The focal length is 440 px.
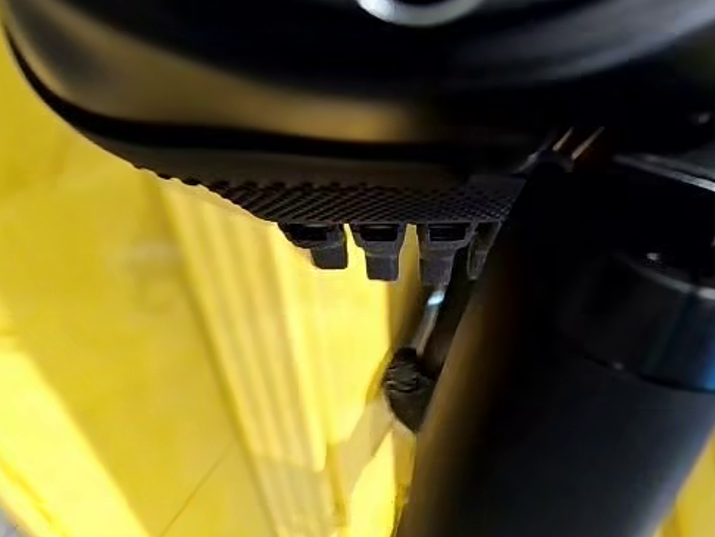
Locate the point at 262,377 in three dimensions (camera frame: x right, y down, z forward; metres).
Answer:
(-0.057, 0.067, 0.276)

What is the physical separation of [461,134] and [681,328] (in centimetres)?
3.6

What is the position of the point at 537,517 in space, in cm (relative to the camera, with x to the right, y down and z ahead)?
(2.9, 4.0, 6.6)

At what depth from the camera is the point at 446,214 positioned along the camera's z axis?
0.289 feet

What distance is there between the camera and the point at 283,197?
0.083 m

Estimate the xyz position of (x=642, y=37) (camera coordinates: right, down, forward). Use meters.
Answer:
(0.029, -0.024, 0.045)

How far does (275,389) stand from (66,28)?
0.241 metres

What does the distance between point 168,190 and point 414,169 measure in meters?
0.199

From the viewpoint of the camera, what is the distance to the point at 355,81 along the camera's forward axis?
0.181 ft

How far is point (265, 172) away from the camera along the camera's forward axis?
0.071m

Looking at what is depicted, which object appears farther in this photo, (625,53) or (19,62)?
(19,62)

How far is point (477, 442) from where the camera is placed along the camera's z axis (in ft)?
0.223

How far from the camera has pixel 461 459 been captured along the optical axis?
7.1 centimetres

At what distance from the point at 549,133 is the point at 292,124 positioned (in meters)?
0.033

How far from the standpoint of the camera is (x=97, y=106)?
6.6 cm

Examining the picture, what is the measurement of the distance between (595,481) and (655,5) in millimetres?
60

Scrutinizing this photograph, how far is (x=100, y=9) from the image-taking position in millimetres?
53

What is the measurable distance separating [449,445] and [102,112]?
0.071 meters

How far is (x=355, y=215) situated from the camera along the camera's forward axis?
9.1 centimetres
